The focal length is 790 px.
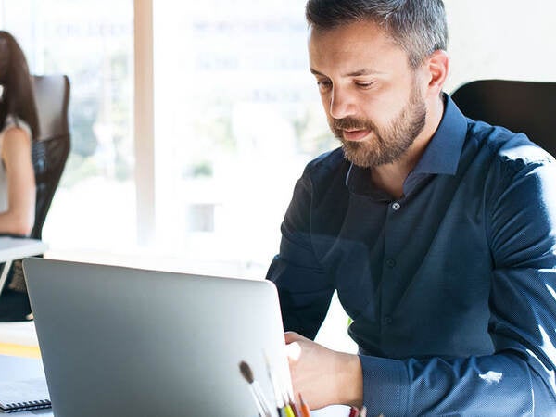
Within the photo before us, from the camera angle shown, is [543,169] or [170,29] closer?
[543,169]

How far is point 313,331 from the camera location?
1.49 m

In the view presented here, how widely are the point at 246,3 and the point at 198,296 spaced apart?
6.50 ft

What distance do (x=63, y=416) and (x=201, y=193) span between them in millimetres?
1876

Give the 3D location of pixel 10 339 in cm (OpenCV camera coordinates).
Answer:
(-98, 48, 290)

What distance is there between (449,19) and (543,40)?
24 centimetres

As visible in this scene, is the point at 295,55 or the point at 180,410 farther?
the point at 295,55

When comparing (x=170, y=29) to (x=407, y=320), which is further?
(x=170, y=29)

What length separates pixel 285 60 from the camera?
2600 mm

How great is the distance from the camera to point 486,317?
4.24ft

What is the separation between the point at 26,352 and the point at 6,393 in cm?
176

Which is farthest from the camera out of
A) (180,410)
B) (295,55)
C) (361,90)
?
(295,55)

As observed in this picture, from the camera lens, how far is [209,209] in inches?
110

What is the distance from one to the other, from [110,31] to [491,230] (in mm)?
1940

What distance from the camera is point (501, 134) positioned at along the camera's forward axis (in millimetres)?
1304

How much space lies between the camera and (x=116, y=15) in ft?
9.16

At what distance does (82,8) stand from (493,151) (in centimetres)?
198

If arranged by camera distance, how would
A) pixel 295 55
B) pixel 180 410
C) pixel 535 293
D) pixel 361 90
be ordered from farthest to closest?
pixel 295 55, pixel 361 90, pixel 535 293, pixel 180 410

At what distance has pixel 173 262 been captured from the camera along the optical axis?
9.23ft

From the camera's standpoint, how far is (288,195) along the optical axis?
265 centimetres

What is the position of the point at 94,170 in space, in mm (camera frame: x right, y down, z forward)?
(-672, -140, 2897)

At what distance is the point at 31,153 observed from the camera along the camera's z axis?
2.74 metres

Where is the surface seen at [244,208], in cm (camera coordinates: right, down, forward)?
(-12, 0, 270)
